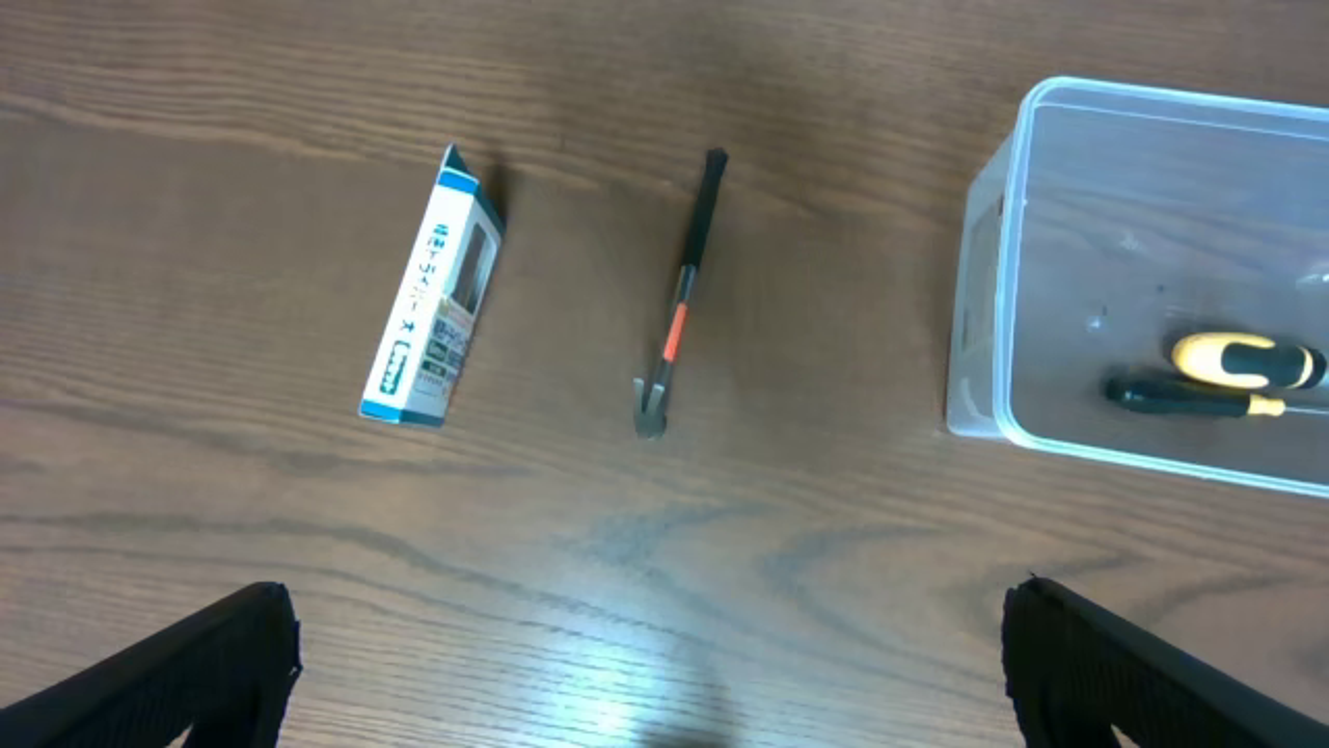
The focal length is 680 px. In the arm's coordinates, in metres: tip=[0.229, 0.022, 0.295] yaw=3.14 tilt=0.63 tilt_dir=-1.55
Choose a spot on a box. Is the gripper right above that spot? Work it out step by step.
Box: at (459, 239)
Going straight down, the gripper lands at: (673, 521)
Offset right in the image ≈ -0.112 m
Offset up in the image ≈ 0.145 m
Image right, in the arm's axes = (cos(yaw), sin(yaw)) = (cos(3.14), sin(3.14)) = (-1.000, 0.002)
Image up, in the arm's axes = (-sin(yaw), cos(yaw)) = (-0.002, -1.000)
Move = offset right × image right + offset up × image up = -0.112 × (-1.000, 0.002) + 0.145 × (-0.002, -1.000) = (0.112, -0.145) m
New position = tip + move = (0.229, 0.022) + (0.112, -0.145) = (0.341, -0.123) m
Length of the move = √(0.112² + (-0.145)²) = 0.183 m
Lined up (within 0.02 m)? 0.183 ≥ 0.02, so no
